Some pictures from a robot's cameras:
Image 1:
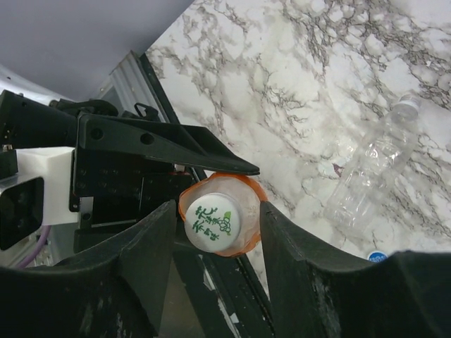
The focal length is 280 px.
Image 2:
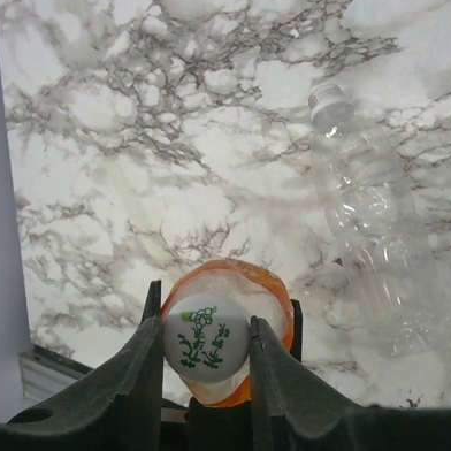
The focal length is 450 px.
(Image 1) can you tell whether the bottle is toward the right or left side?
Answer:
Right
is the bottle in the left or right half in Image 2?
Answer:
Right
